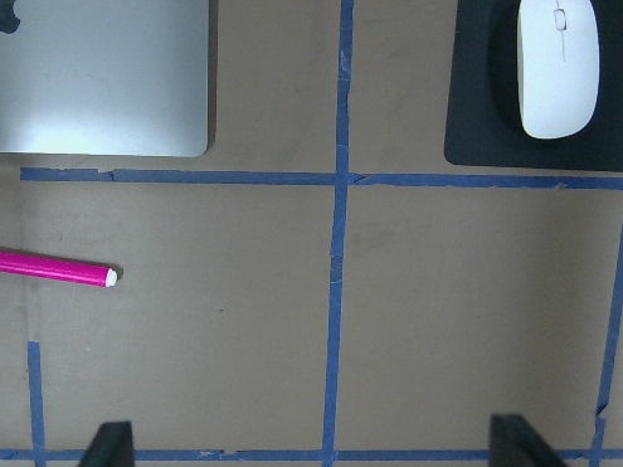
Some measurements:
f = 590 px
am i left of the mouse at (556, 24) Yep
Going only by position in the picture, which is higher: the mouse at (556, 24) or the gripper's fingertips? The mouse at (556, 24)
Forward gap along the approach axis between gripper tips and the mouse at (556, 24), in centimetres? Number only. 28.8
